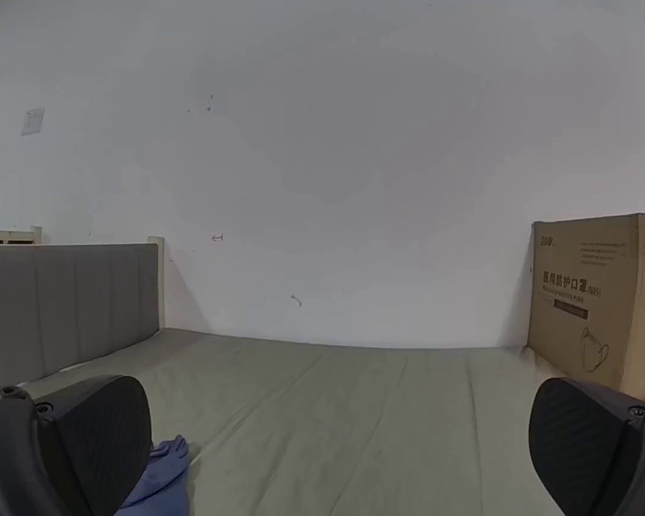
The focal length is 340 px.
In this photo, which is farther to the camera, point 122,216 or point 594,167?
point 122,216

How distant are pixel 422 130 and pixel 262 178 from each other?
25.68 inches

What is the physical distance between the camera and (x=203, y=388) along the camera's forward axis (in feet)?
2.738

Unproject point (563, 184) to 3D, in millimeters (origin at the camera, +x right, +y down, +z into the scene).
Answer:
(972, -272, 1124)

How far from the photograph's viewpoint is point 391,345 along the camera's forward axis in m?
1.265

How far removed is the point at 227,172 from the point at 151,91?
23.79 inches

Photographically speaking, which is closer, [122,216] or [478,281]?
[478,281]

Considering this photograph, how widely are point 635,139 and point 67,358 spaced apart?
2327 mm

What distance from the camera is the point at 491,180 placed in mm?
1172

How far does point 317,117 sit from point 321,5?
0.554 metres

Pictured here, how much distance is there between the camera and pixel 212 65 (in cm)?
129.7

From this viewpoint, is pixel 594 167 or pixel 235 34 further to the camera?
pixel 235 34

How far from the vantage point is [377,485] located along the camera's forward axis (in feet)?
1.604

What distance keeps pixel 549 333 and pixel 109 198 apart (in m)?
1.909

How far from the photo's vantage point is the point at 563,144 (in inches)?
43.68

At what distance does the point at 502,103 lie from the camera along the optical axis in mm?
1139

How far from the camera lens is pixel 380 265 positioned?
1252 millimetres

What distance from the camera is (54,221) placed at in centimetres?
144.7

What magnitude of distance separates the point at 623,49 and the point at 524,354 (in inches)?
61.21

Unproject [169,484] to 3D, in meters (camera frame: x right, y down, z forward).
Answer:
(-0.247, 0.371, 0.442)

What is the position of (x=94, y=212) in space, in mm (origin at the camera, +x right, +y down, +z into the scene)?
(-1109, -188, 1409)
